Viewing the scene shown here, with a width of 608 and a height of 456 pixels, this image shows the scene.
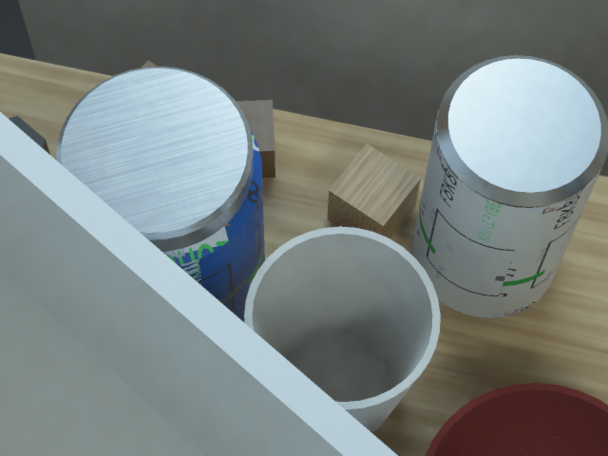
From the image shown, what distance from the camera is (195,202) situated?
0.520 metres

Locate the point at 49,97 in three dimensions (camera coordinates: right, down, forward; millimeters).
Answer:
(-122, -63, 680)

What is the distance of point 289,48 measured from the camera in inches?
48.65

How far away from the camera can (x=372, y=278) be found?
58.1 centimetres

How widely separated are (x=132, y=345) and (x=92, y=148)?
0.078 m

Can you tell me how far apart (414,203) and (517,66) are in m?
0.120

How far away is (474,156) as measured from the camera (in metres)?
0.531

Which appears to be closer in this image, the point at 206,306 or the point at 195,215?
the point at 206,306

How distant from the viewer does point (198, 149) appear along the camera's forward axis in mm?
529

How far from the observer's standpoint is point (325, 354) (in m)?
0.622

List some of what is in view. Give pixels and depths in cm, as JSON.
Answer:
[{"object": "jar", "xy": [175, 172], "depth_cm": 52.5}, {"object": "can", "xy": [506, 182], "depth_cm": 52.7}]

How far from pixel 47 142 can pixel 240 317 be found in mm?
135

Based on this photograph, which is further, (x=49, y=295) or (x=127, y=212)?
(x=49, y=295)

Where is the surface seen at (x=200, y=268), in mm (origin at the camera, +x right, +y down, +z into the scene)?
(-39, 15, 541)

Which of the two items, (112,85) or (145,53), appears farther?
(145,53)

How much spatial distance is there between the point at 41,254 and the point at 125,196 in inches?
1.91

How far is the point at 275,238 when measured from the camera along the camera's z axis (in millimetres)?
650

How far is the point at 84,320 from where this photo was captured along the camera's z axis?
1.905 feet
